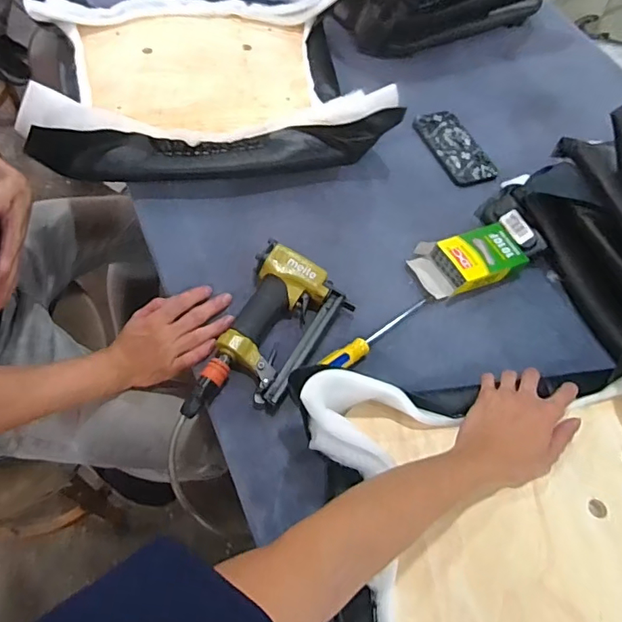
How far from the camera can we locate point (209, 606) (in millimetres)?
262

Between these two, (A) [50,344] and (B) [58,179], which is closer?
(A) [50,344]

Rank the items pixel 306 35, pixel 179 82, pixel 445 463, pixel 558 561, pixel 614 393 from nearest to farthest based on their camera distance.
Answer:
1. pixel 445 463
2. pixel 558 561
3. pixel 614 393
4. pixel 179 82
5. pixel 306 35

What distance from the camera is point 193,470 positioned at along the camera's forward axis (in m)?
0.653

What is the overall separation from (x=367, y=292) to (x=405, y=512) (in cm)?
38.1

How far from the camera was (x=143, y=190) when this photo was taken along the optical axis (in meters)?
0.734

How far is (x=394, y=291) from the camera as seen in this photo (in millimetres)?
734

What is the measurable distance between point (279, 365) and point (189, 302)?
147 millimetres

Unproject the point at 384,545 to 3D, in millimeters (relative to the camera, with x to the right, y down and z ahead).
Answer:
(54, 176, 376)

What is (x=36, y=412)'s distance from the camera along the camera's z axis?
1.774ft

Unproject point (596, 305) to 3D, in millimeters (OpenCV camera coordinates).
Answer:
(394, -7, 736)

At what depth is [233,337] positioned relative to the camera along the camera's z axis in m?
0.616

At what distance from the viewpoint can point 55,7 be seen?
2.768 feet

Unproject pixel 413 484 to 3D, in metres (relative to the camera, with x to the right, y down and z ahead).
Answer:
(0.084, 0.146, 0.427)

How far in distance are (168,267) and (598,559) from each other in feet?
1.973

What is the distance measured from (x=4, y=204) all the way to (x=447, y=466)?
22.74 inches

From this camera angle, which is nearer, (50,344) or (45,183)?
(50,344)

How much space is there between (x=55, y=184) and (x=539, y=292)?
1.724 meters

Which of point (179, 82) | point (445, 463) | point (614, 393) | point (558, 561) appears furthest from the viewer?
point (179, 82)

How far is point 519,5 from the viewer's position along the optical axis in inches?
42.93

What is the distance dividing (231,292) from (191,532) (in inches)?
32.51

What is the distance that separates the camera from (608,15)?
1.456 m

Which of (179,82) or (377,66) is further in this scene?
(377,66)
